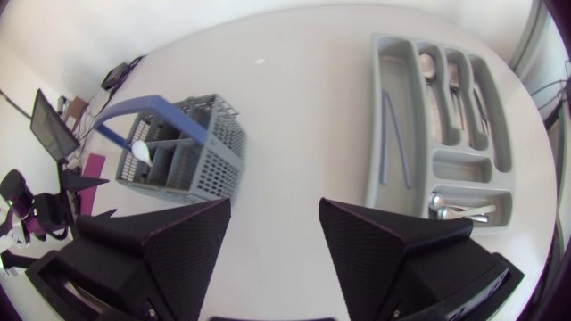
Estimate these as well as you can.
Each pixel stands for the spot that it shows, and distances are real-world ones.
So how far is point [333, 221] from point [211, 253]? 62 mm
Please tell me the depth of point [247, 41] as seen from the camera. 527 mm
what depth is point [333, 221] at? 92 mm
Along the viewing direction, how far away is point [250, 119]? 397 mm
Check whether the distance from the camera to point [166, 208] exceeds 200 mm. yep
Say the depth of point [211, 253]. 87 mm
